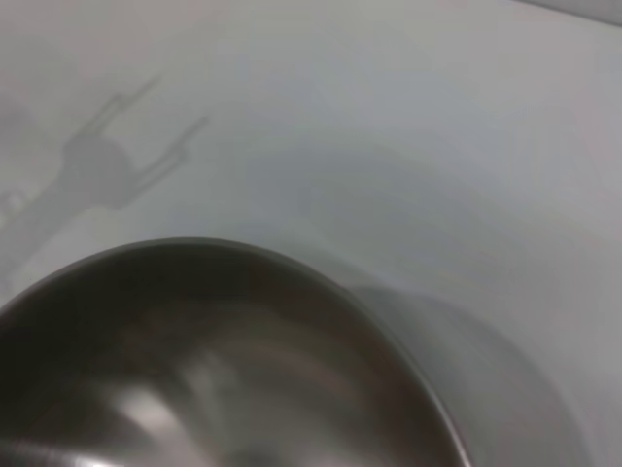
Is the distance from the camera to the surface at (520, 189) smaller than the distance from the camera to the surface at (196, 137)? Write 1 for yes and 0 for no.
1
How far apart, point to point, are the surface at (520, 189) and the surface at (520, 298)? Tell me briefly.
Around 2.5 inches, point to point.
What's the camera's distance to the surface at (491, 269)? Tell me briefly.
Somewhere near 11.8 inches.
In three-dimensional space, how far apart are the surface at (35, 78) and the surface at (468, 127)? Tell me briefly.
About 14.0 inches apart.
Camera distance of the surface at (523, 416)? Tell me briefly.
Close to 10.3 inches.
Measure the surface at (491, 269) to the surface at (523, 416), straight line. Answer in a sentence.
I get 2.9 inches.
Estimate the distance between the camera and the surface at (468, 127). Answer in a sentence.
I'd say 13.5 inches.
